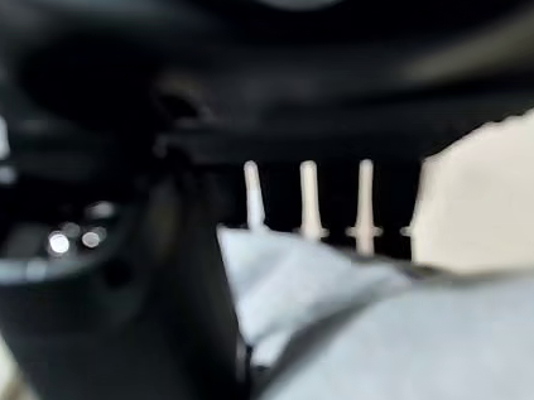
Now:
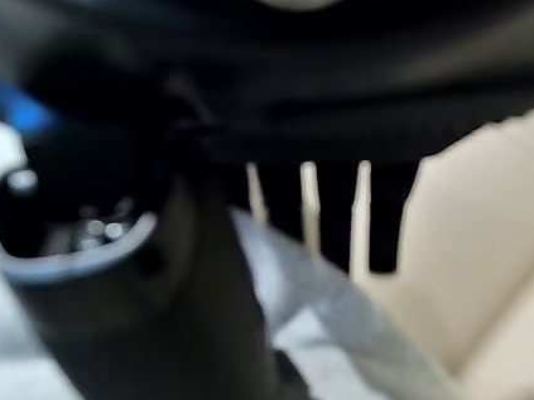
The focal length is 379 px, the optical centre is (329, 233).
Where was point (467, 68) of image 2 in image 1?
on the gripper
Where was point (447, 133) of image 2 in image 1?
on the gripper
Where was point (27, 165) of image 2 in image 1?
on the gripper
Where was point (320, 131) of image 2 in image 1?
on the gripper
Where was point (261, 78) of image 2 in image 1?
on the gripper
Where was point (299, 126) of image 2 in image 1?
on the gripper
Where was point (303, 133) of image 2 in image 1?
on the gripper
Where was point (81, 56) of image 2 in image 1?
on the gripper
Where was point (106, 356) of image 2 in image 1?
on the gripper
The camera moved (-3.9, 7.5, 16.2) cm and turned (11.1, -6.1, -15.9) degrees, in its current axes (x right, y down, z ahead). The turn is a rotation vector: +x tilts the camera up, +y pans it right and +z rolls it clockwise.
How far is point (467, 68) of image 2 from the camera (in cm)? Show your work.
Same point in image 1: it moves with the camera, so can't triangulate
Depth ≈ 5.2 cm
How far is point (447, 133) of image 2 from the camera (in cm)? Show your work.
Same point in image 1: it moves with the camera, so can't triangulate
Depth ≈ 6.5 cm
